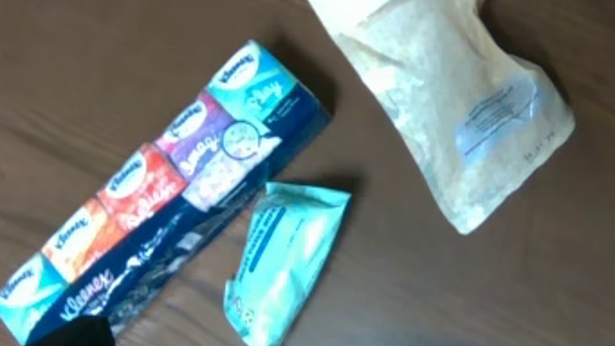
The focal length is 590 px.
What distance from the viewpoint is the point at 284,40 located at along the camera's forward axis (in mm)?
483

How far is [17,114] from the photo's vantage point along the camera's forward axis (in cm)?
52.6

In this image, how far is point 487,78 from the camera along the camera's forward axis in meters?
0.386

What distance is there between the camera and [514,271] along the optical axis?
16.17 inches

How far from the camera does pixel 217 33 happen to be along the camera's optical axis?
0.498 meters

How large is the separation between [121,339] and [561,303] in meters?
0.328

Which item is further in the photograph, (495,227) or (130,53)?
(130,53)

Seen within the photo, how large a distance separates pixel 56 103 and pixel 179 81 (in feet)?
0.367

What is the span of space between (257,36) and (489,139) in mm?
214

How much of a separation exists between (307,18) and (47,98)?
236 mm

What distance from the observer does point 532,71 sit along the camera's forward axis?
0.364 meters

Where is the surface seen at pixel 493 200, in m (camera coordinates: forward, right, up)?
(0.409, 0.133, -0.020)

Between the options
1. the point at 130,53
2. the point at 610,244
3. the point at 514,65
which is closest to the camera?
the point at 514,65

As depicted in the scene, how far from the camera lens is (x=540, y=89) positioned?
0.366 metres

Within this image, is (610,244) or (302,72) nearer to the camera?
(610,244)

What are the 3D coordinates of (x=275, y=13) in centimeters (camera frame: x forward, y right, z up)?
(48.9, -2.6, 13.4)

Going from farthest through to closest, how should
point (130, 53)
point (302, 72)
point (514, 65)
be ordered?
1. point (130, 53)
2. point (302, 72)
3. point (514, 65)

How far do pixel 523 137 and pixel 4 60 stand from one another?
1.477 ft

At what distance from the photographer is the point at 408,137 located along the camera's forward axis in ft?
1.449

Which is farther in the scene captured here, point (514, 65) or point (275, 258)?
point (275, 258)

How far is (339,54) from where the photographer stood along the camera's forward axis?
0.469 metres

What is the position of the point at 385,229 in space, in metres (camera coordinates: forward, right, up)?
(0.437, 0.059, -0.042)

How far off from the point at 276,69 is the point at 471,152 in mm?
150
